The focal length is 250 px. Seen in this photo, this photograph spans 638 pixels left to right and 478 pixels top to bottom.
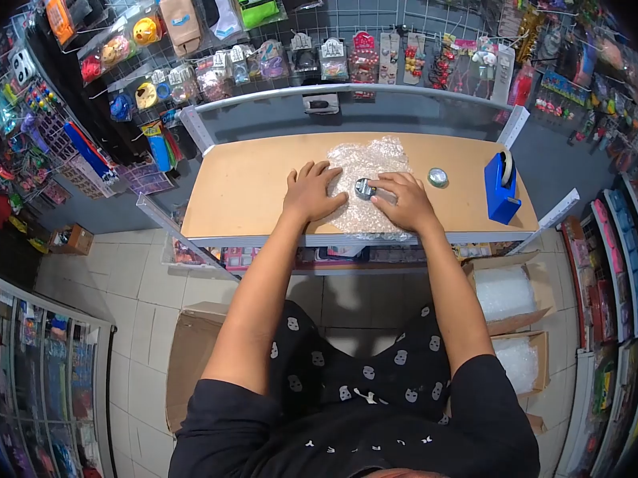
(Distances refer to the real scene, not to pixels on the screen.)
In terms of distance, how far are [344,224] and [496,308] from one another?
545 millimetres

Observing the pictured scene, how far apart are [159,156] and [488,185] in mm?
1099

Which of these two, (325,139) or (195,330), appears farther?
(195,330)

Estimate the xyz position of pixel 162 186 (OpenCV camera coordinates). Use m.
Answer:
(-0.771, -0.264, 1.017)

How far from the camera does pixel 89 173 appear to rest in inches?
32.35

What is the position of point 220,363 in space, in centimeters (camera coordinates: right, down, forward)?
(-12.8, 16.1, 27.1)

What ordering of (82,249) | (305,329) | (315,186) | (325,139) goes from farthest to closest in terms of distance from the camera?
1. (82,249)
2. (305,329)
3. (325,139)
4. (315,186)

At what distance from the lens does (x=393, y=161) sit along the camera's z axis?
0.542m

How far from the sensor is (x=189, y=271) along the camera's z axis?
1256 millimetres

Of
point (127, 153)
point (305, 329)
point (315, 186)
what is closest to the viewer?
point (315, 186)

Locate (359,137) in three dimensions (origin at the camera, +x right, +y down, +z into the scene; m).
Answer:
(0.103, -0.255, 0.578)

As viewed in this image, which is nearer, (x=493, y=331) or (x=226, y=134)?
(x=493, y=331)

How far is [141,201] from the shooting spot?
384mm

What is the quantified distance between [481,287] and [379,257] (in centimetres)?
34.9

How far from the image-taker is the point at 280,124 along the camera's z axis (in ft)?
2.499

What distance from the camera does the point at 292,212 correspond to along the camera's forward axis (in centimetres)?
44.8

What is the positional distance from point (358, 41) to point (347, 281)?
38.78 inches

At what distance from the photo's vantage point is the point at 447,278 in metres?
0.384

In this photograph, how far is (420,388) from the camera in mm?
474

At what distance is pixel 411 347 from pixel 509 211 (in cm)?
42.0

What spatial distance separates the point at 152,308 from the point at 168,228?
1131 millimetres

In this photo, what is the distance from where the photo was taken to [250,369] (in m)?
0.275
